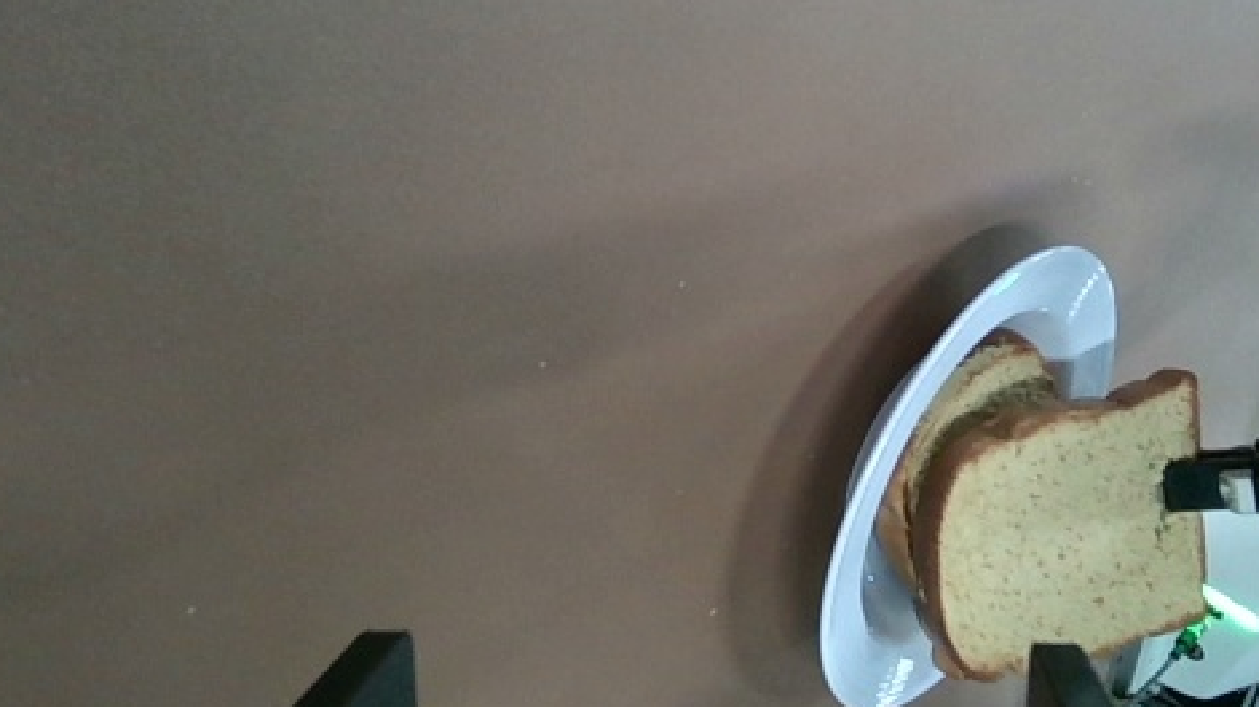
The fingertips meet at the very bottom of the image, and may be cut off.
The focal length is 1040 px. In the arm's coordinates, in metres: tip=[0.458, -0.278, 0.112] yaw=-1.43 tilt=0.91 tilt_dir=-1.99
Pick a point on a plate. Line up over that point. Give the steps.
Plate: at (1051, 295)
Where the gripper would land: (352, 407)
Gap right in the picture ≈ 0.280 m
Gap up in the picture ≈ -0.080 m (as if seen from straight overhead; perspective puts the point's pixel above the landing spot)
Picture right, in the arm's axes = (cos(yaw), sin(yaw)) = (cos(-1.43), sin(-1.43)) = (0.140, -0.990)
Picture up, in the arm's axes = (-sin(yaw), cos(yaw)) = (0.990, 0.140)
Move = gap right × picture right + gap up × picture up = 0.280 × (0.140, -0.990) + (-0.080) × (0.990, 0.140) = (-0.040, -0.288) m
Goal = tip + move = (0.458, -0.278) + (-0.040, -0.288) = (0.418, -0.566) m
Length of the move = √((-0.040)² + (-0.288)²) = 0.291 m
Lined up to begin with (within 0.02 m)? 0.291 ≥ 0.02, so no
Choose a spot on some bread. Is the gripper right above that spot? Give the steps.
Bread: at (1043, 534)
Where the gripper would land: (352, 407)
Gap right in the picture ≈ 0.258 m
Gap up in the picture ≈ -0.185 m
Picture right, in the arm's axes = (cos(yaw), sin(yaw)) = (cos(-1.43), sin(-1.43)) = (0.140, -0.990)
Picture up, in the arm's axes = (-sin(yaw), cos(yaw)) = (0.990, 0.140)
Move = gap right × picture right + gap up × picture up = 0.258 × (0.140, -0.990) + (-0.185) × (0.990, 0.140) = (-0.147, -0.281) m
Goal = tip + move = (0.458, -0.278) + (-0.147, -0.281) = (0.311, -0.559) m
Length of the move = √((-0.147)² + (-0.281)²) = 0.317 m
Lined up (within 0.02 m)? 0.317 ≥ 0.02, so no
